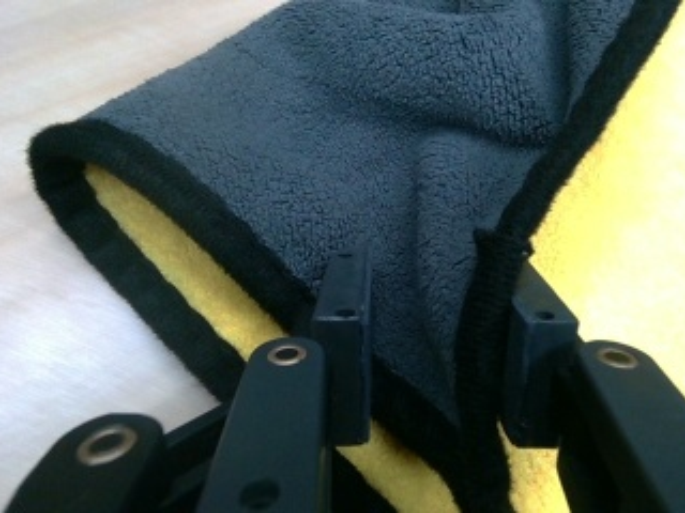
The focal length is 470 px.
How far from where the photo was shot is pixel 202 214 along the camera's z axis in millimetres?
98

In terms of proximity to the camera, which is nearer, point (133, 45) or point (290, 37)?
point (290, 37)

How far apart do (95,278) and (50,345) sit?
0.061 feet

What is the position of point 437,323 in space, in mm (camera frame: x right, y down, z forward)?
(19, 13, 91)

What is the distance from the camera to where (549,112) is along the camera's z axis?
0.381ft

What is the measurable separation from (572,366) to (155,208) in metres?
0.087

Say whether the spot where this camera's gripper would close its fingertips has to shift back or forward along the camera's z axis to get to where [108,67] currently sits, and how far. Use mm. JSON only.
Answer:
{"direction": "forward", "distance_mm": 31}

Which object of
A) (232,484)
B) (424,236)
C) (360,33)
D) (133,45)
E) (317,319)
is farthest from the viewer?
(133,45)

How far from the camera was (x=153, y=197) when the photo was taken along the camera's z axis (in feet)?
0.325

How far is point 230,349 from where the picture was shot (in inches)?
3.73

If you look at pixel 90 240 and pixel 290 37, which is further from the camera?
pixel 290 37

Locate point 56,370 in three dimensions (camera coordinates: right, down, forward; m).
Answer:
(-0.063, 0.026, 0.108)

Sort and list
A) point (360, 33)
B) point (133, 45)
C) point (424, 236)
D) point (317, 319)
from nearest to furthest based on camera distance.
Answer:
1. point (317, 319)
2. point (424, 236)
3. point (360, 33)
4. point (133, 45)

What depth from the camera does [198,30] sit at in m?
0.154

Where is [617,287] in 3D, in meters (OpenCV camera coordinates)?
(0.069, 0.008, 0.112)

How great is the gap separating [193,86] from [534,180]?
0.274 feet

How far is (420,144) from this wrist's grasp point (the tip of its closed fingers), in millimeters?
38

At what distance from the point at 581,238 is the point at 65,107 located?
0.477ft

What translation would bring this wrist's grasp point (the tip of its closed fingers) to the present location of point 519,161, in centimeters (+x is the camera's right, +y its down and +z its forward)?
(2.5, -3.1, 0.0)

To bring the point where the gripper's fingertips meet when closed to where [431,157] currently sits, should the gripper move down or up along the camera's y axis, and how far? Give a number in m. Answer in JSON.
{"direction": "up", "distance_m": 0.032}

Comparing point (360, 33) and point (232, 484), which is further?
point (360, 33)

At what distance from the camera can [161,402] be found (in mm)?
107

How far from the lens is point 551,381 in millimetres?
72

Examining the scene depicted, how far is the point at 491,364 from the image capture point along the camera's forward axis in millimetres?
81

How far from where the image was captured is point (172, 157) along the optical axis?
101 millimetres

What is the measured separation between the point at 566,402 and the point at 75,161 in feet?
0.352

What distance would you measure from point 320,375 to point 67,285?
0.081m
